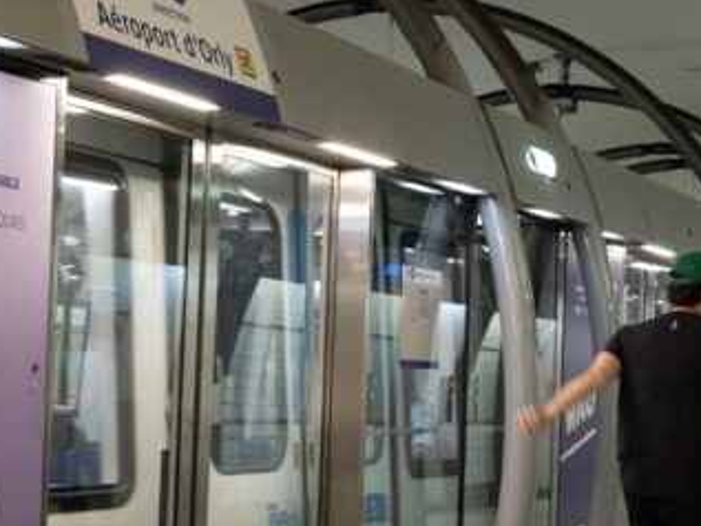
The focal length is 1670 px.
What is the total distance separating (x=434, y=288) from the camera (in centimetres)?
833

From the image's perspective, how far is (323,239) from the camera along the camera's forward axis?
24.2 feet

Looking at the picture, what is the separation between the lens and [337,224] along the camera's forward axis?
291 inches

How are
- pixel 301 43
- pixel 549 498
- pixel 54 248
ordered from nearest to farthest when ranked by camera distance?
pixel 54 248 < pixel 301 43 < pixel 549 498

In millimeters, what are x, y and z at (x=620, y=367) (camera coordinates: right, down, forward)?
(1045, 407, 6436)

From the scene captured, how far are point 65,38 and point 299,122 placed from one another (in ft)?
5.07

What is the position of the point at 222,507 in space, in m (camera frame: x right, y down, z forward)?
(-0.51, 0.98, 6.68)

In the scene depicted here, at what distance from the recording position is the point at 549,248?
32.3 ft

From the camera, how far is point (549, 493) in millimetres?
9762

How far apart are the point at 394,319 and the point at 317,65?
5.45 ft

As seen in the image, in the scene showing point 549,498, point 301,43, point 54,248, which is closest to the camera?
point 54,248

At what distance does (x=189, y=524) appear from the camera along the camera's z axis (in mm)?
6301

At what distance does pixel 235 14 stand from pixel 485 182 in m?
2.26

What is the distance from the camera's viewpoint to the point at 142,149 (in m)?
6.22

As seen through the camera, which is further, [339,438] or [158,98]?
[339,438]

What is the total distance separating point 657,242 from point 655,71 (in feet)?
18.6

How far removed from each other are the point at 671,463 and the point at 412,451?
216 cm

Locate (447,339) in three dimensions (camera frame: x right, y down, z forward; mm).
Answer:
(501, 392, 8580)

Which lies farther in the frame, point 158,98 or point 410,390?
point 410,390

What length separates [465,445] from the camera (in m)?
8.74

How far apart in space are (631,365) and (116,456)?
77.9 inches

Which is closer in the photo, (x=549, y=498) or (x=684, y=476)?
(x=684, y=476)

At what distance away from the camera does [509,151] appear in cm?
845
